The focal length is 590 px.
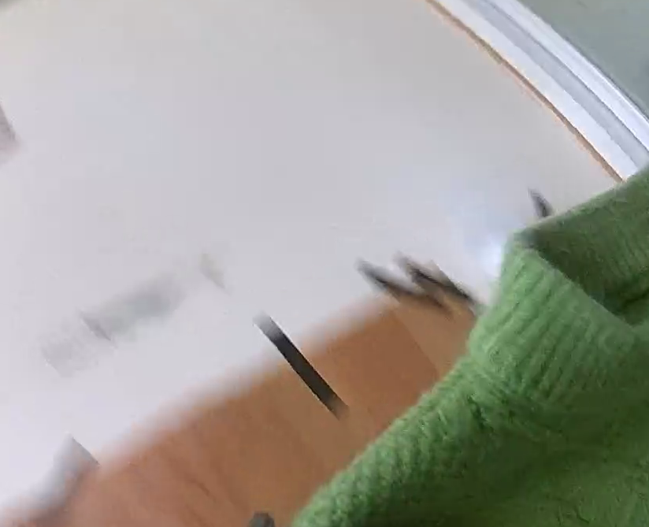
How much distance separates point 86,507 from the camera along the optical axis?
1.895 ft

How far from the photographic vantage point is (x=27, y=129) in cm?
87.8

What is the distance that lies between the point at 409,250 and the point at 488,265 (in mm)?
114

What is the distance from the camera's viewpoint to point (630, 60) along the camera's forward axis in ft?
2.907

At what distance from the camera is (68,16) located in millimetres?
1041

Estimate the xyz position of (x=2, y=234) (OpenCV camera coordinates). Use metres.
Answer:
(-0.465, -0.062, 0.774)

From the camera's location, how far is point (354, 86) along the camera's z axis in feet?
3.194

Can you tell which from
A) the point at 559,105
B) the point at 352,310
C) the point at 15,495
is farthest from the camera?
the point at 559,105

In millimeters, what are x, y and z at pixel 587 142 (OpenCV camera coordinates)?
(445, -225, 930)

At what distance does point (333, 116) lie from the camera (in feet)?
3.049

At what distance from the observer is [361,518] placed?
4.39 inches

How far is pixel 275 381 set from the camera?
68.1cm

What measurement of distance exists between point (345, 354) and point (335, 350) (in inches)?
0.49

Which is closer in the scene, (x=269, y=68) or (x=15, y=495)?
(x=15, y=495)

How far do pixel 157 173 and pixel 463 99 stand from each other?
0.524m

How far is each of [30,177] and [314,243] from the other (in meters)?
0.451

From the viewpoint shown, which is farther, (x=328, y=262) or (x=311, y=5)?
(x=311, y=5)

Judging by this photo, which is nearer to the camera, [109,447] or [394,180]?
[109,447]

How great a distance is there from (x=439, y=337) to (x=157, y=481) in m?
0.382

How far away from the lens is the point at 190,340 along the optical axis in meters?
0.706

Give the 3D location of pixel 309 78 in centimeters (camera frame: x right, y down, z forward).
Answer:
(-2.3, -31.7, 97.2)

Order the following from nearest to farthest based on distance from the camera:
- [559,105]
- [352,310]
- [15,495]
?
1. [15,495]
2. [352,310]
3. [559,105]

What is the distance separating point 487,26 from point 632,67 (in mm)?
279
